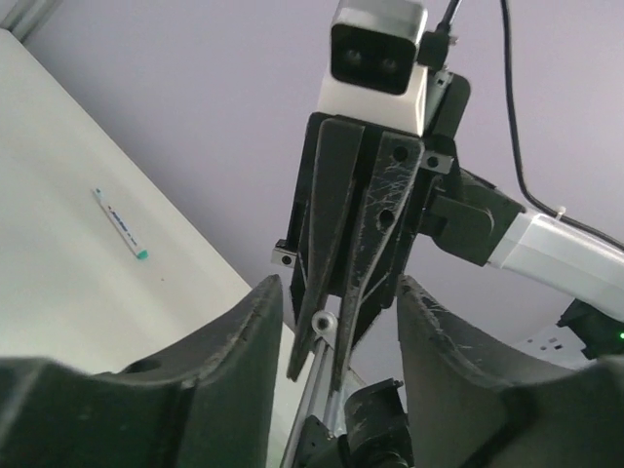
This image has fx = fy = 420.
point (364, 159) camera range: 21 cm.
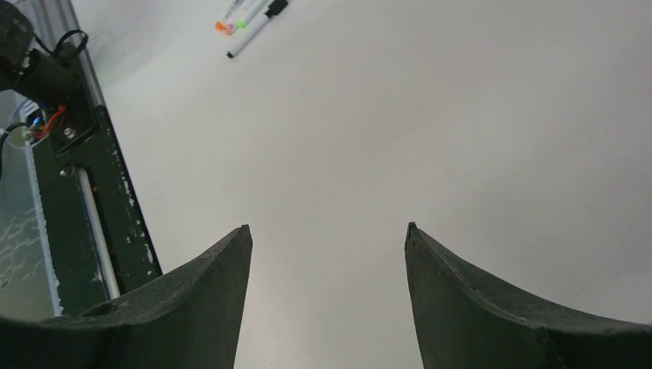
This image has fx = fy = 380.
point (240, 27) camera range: 50 cm.
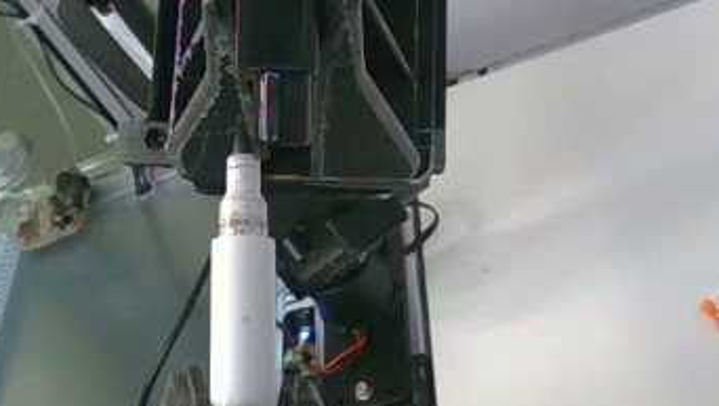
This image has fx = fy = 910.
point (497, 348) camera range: 67 cm.
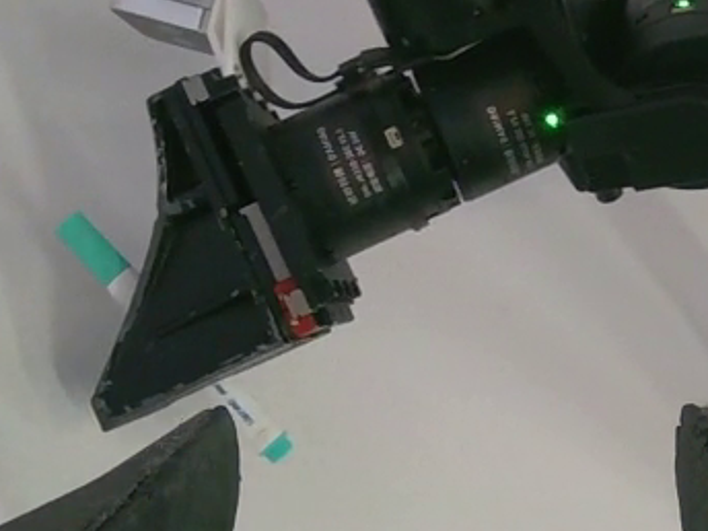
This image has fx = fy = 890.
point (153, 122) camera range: 33 cm.
